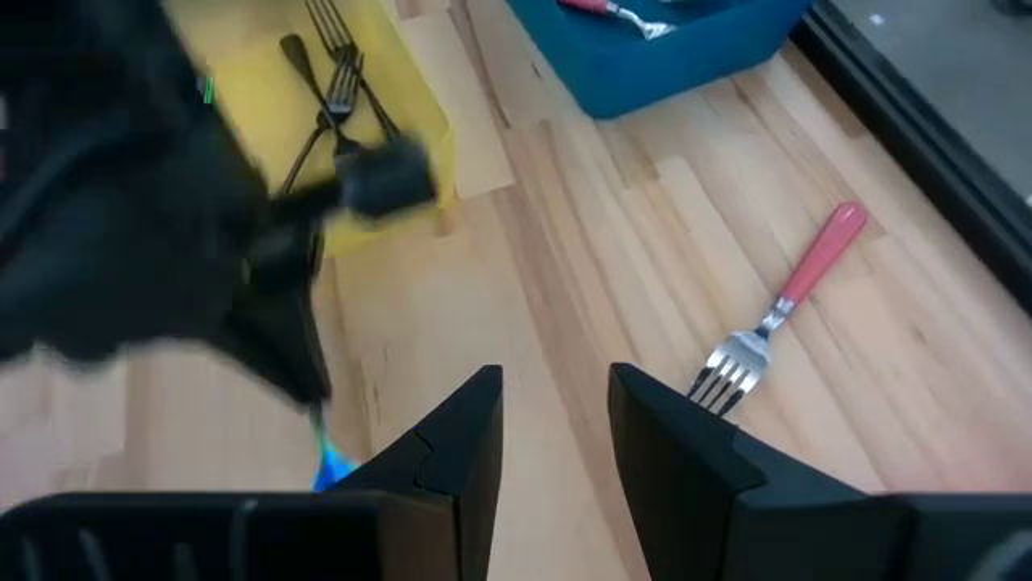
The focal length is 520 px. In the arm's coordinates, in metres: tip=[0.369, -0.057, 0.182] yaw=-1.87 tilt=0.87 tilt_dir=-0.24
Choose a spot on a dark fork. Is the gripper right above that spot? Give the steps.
Dark fork: at (334, 34)
Spot straight below the gripper: (558, 504)
Offset right in the image ≈ -0.175 m
Offset up in the image ≈ 0.375 m
Image right, in the arm's axes = (cos(yaw), sin(yaw)) = (cos(-1.87), sin(-1.87)) = (-0.295, -0.956)
Image up, in the arm's axes = (-sin(yaw), cos(yaw)) = (0.956, -0.295)
Move = offset right × image right + offset up × image up = -0.175 × (-0.295, -0.956) + 0.375 × (0.956, -0.295) = (0.410, 0.057) m
Goal = tip + move = (0.369, -0.057) + (0.410, 0.057) = (0.779, 0.000) m
Length of the move = √(0.410² + 0.057²) = 0.414 m
Lined up (within 0.02 m)? 0.414 ≥ 0.02, so no
